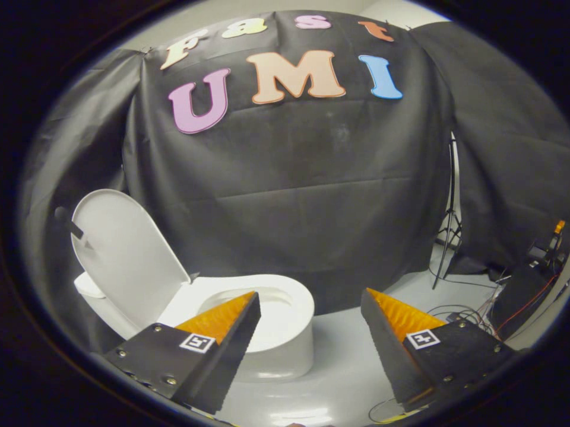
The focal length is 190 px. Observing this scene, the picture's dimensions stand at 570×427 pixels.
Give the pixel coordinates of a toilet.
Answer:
(282, 332)

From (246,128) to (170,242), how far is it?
69.2 cm

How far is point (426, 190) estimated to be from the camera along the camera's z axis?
2.309ft

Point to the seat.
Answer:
[298, 309]

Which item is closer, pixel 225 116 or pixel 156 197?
pixel 225 116

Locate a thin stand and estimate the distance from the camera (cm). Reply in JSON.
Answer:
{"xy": [449, 237], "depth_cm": 83.6}

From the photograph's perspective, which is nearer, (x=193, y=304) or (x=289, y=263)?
(x=193, y=304)

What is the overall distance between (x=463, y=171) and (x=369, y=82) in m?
0.653

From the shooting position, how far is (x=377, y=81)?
0.550 metres

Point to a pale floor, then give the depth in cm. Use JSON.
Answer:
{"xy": [342, 355], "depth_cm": 53.7}

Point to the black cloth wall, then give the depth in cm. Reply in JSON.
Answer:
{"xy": [295, 195], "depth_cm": 73.6}

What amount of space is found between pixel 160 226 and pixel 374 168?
3.281 ft

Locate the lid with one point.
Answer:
(125,248)

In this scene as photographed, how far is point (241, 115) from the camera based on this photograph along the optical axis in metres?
0.642

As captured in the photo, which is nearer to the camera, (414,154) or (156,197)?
(414,154)

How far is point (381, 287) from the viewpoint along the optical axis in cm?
88.1

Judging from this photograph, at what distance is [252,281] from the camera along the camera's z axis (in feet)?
2.014

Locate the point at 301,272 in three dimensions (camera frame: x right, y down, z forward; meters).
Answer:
(0.070, 0.309, 0.850)

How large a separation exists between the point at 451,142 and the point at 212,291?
1.269 m

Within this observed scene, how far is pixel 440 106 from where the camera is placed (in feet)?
1.830

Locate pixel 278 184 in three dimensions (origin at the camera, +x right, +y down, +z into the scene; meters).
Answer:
(-0.028, -0.127, 0.729)

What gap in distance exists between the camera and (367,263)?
81.8 centimetres

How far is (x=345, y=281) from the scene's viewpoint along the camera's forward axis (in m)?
0.856
